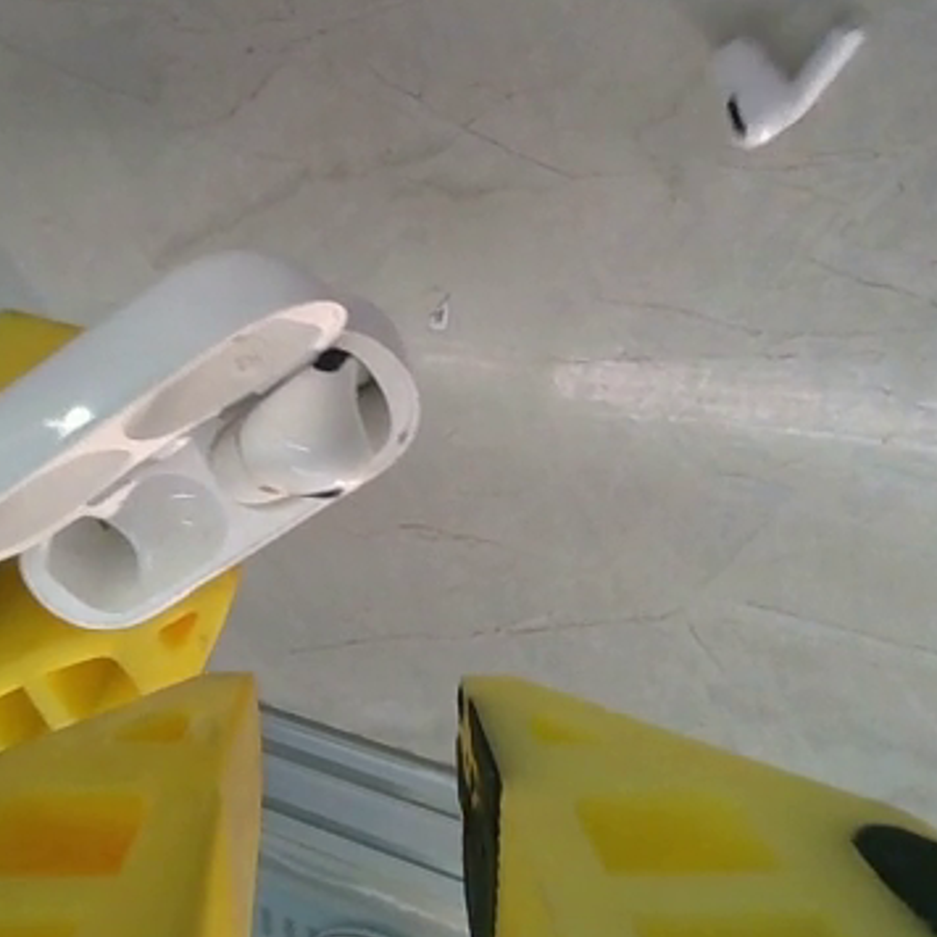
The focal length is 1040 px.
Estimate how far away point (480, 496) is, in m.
0.30
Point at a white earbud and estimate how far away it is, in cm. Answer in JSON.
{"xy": [303, 440], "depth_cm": 13.3}
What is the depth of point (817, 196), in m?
0.23
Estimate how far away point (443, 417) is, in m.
0.30
